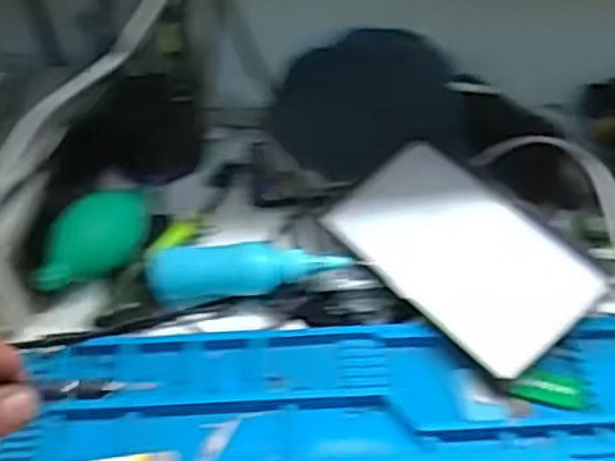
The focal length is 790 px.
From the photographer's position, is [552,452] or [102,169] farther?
[102,169]

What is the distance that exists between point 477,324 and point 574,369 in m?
0.064

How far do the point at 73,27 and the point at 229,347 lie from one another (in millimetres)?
261

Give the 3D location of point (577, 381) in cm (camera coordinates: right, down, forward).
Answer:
(16.4, 9.1, 48.1)

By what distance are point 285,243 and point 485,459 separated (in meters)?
0.207

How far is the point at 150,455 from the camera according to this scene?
0.450 m

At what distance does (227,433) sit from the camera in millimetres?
462

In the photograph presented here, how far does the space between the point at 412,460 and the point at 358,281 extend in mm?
131

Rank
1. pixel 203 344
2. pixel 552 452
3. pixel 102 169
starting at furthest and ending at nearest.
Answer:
pixel 102 169, pixel 203 344, pixel 552 452

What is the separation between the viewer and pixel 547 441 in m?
0.457

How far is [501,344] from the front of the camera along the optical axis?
0.478 metres

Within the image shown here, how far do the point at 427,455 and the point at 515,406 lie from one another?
6.6 cm

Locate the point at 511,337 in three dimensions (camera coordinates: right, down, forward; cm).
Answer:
(12.3, 6.5, 47.8)

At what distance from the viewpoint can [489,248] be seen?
525mm

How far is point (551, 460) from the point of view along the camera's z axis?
0.448 meters

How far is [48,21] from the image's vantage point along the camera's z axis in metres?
0.556

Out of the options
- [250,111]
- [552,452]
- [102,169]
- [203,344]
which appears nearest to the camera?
[552,452]

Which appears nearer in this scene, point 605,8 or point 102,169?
point 102,169

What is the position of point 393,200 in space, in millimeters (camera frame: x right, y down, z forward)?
(61, -21, 564)

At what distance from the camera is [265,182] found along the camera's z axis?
61.0cm

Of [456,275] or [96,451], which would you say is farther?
[456,275]

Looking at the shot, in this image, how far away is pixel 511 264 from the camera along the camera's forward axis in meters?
0.512

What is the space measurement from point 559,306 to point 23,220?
33.0 centimetres
